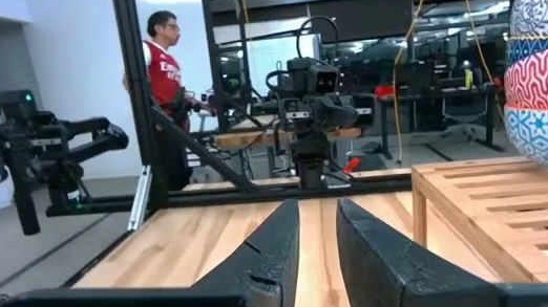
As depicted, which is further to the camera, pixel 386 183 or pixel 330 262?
pixel 386 183

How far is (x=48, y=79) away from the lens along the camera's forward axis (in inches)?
164.13

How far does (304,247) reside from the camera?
1.813 ft

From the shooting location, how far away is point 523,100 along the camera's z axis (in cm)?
25.9

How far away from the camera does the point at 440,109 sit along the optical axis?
470.4 centimetres

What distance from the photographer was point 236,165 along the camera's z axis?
6.649 feet

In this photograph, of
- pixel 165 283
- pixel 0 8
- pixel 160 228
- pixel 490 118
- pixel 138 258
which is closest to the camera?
pixel 165 283

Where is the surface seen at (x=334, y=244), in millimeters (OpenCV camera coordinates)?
(98, 148, 548)

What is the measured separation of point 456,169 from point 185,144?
0.594 m

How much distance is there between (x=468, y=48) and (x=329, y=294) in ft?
15.808

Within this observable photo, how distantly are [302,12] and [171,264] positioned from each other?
457.9 cm

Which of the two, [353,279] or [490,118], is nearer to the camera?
[353,279]

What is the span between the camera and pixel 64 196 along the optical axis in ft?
2.791

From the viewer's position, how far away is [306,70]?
648mm

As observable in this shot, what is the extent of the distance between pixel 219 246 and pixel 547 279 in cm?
50.9

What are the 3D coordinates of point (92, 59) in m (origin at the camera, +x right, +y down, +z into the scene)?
(-2.090, -1.091, 4.065)

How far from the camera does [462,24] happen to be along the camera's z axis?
4274mm

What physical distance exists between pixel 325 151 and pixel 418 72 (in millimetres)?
3923

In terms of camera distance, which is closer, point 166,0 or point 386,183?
point 386,183

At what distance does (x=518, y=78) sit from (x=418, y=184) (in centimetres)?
12.4

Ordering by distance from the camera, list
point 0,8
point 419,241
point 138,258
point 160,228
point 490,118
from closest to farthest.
point 419,241 < point 138,258 < point 160,228 < point 0,8 < point 490,118

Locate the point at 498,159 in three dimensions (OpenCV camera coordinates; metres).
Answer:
(0.229, 0.006, 0.336)

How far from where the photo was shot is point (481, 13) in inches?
166.81
